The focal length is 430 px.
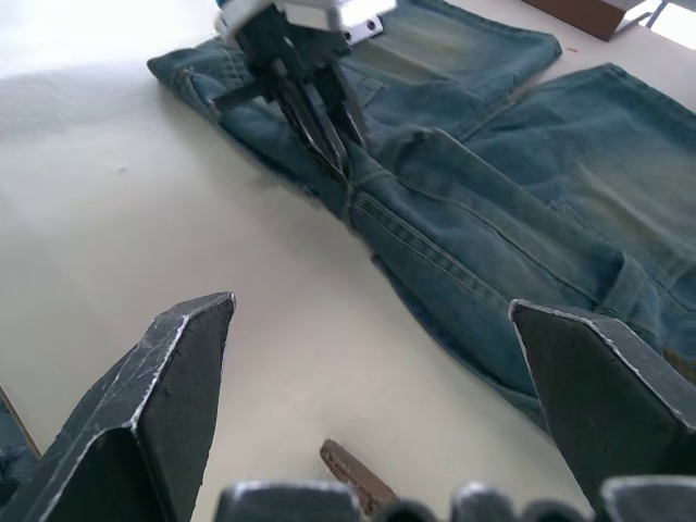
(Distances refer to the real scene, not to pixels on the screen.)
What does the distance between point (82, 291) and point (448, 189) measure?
0.230m

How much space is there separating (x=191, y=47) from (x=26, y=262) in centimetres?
23.9

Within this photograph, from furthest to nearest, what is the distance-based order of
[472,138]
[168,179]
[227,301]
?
1. [472,138]
2. [168,179]
3. [227,301]

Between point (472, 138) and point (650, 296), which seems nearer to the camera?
point (650, 296)

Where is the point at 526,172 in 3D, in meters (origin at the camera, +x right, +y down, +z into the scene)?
(0.136, -0.066, 0.327)

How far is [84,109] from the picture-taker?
0.315 metres

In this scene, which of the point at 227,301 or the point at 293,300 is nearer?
the point at 227,301

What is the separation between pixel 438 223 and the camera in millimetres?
270

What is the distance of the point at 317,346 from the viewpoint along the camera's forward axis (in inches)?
8.87

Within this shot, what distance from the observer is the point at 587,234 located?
294mm

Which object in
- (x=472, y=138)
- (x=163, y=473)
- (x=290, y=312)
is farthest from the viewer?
(x=472, y=138)

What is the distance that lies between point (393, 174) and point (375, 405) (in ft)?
0.519

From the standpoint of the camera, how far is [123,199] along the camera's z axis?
269 mm

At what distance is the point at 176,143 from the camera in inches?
12.05

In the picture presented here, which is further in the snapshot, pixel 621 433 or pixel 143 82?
pixel 143 82

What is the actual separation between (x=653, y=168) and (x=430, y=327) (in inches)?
10.33

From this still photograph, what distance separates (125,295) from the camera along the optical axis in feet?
0.751

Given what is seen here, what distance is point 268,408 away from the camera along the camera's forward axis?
20.3cm

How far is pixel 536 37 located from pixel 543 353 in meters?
0.479

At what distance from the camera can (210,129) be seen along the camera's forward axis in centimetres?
32.0

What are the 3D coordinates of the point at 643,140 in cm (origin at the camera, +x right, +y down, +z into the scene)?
(26.0, -10.4, 37.4)

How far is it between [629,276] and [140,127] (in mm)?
344

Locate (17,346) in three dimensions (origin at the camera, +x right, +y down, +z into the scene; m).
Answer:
(-0.161, 0.043, 0.205)
